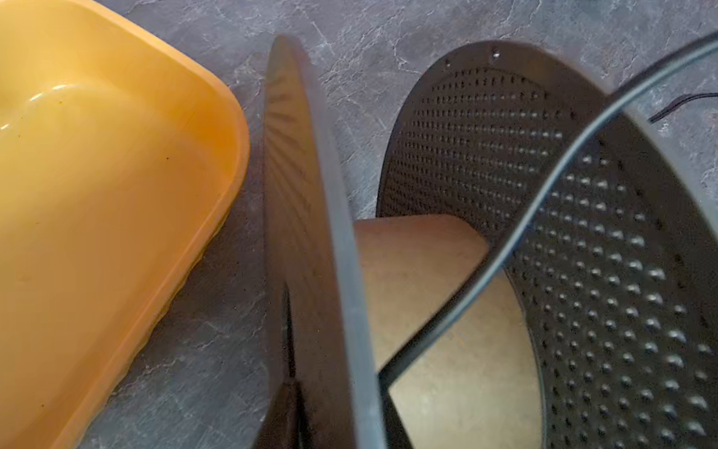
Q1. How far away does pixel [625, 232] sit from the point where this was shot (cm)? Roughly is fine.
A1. ~10cm.

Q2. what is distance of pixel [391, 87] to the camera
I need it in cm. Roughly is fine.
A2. ~31cm.

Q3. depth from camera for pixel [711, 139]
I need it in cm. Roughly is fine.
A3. ~37cm.

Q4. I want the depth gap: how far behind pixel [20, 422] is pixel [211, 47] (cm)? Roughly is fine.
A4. ~8cm.

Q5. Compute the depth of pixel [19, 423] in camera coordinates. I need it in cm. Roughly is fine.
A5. ~20cm.

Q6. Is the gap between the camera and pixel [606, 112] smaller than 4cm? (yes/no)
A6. No.

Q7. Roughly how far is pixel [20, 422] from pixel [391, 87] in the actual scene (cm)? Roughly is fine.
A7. ~28cm.

